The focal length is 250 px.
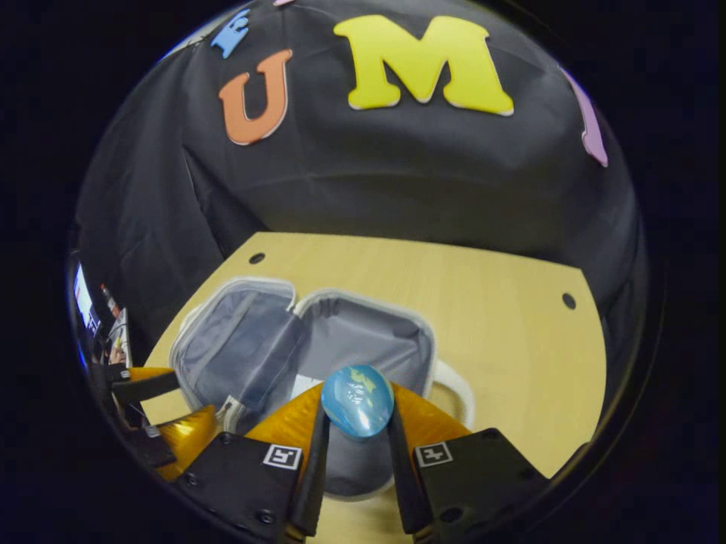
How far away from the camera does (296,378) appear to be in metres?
0.302

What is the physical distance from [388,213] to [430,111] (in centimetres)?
31.5

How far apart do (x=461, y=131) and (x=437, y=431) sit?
592 millimetres

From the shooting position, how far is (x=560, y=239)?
1.666 feet

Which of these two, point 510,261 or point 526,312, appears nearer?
point 526,312

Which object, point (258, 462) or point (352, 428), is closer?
point (258, 462)

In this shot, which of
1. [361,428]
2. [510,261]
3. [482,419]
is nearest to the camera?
[361,428]

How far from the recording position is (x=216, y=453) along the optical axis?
5.3 cm

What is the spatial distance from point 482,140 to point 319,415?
0.607m

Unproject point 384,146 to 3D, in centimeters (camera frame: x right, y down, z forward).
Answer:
(5.2, -32.9, 50.3)

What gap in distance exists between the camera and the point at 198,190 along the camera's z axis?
0.656 m

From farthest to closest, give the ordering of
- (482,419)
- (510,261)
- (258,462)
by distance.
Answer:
(510,261) > (482,419) > (258,462)

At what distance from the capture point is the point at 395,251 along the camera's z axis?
573 mm

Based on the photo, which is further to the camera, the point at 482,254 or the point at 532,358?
the point at 482,254

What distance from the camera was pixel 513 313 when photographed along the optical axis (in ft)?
1.264

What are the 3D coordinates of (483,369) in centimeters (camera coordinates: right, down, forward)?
(18.3, 15.9, 31.4)

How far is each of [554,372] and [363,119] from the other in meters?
0.665

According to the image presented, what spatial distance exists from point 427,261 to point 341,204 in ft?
0.919

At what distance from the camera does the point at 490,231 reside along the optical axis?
0.578 meters

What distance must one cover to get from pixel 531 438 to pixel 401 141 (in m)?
0.672

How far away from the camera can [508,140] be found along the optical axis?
40.6 centimetres

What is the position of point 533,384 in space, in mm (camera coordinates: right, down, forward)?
(262, 182, 272)

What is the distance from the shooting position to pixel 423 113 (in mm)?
433
